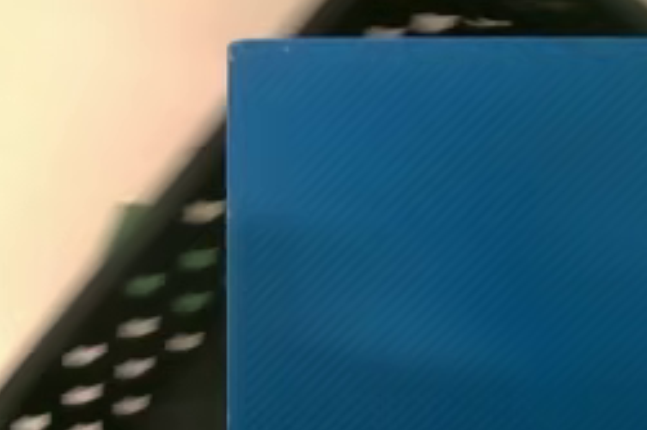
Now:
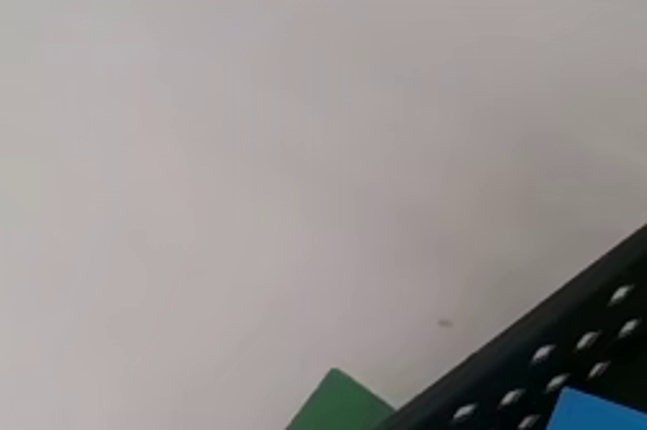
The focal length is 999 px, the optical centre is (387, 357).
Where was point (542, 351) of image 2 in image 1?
hidden
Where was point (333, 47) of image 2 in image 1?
out of view
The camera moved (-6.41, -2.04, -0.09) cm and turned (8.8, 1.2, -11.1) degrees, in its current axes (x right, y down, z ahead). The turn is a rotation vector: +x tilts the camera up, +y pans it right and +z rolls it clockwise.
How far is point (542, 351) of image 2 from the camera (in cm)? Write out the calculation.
Match in image 1: hidden, so can't triangulate
Depth ≈ 24.6 cm
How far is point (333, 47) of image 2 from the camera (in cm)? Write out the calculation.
Match in image 1: out of view, so can't triangulate
Depth ≈ 34.7 cm
